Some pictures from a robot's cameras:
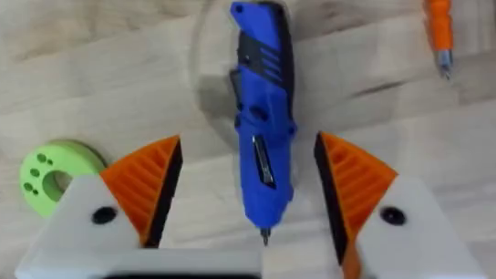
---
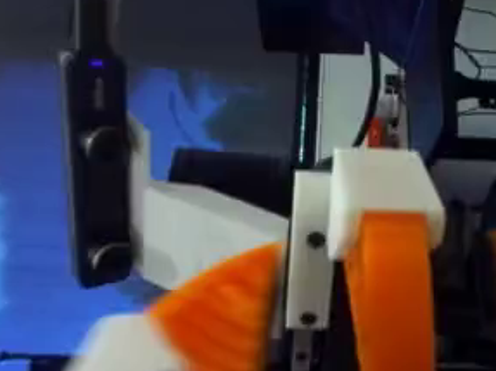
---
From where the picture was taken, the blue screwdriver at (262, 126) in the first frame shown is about 28.3 cm away.
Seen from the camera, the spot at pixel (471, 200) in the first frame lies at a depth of 34.0 cm.
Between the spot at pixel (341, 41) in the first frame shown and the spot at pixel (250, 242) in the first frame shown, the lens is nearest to the spot at pixel (341, 41) in the first frame shown.
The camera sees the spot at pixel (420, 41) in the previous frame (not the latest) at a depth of 29.5 cm.
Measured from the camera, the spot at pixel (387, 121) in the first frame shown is 31.9 cm away.
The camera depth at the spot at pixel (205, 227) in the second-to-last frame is 36.6 cm.
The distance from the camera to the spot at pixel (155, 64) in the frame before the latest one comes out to 31.1 cm.
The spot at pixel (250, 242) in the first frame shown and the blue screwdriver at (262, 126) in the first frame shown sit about 15.2 cm from each other.
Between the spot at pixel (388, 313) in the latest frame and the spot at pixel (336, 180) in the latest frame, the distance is 6.8 cm.
